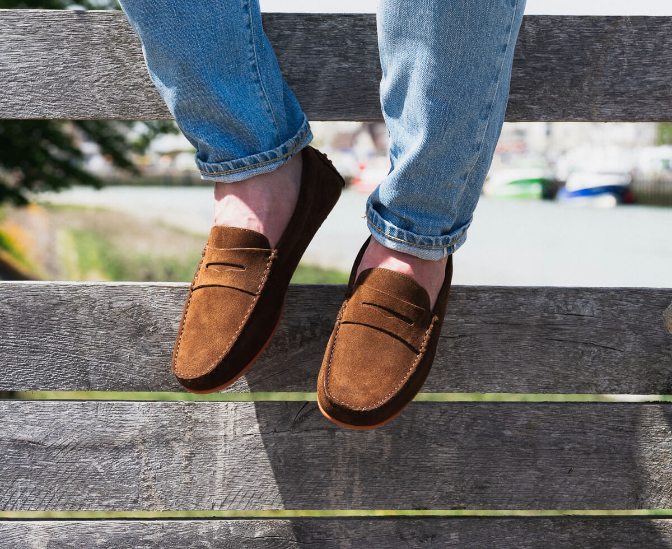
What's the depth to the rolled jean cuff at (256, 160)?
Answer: The camera is 87.2 centimeters from the rolled jean cuff at (256, 160).
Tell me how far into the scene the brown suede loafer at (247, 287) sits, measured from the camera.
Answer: Somewhere near 85.6 centimeters.
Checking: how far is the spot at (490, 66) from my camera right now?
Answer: Somewhere near 81.1 centimeters.
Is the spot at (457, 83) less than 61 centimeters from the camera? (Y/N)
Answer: N
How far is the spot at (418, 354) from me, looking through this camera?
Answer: That's 85.2 centimeters.
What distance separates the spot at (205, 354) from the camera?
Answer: Somewhere near 83.5 centimeters.
